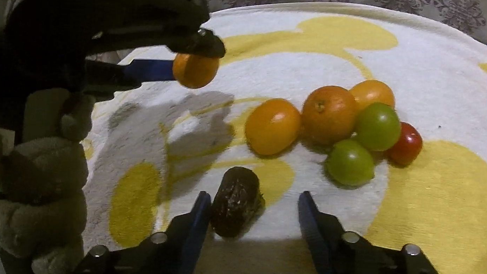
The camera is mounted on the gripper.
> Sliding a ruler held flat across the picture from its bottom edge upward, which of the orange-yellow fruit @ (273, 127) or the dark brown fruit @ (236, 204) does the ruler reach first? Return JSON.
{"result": "the dark brown fruit"}
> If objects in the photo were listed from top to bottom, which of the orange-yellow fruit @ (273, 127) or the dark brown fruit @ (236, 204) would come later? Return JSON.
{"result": "the dark brown fruit"}
